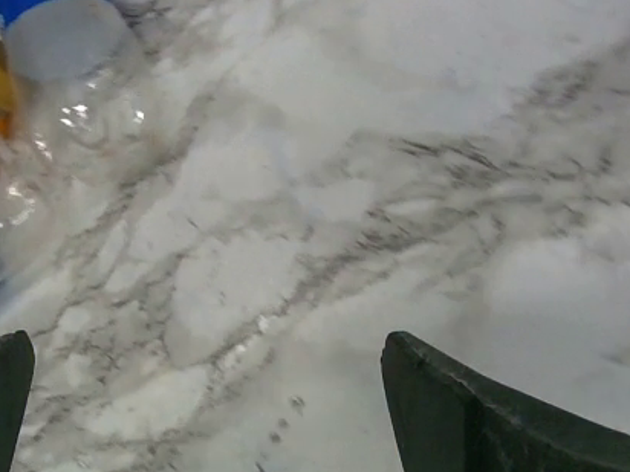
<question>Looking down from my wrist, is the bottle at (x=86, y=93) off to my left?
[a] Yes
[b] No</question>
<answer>[a]</answer>
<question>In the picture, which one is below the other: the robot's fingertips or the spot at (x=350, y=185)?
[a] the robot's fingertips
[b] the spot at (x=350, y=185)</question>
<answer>[a]</answer>
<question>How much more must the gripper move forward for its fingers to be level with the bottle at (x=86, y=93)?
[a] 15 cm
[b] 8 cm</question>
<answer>[a]</answer>
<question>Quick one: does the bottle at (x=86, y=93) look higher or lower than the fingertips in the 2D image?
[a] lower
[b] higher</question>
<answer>[b]</answer>
